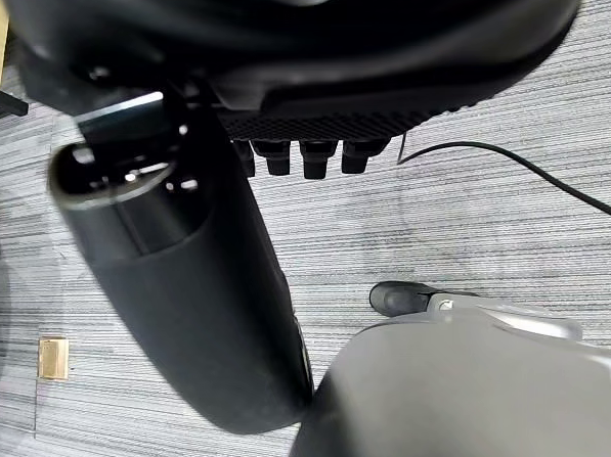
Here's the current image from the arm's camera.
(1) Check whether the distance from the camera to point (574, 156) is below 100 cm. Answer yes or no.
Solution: Yes
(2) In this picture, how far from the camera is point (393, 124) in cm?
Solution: 7.8
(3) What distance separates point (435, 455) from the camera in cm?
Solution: 8.3
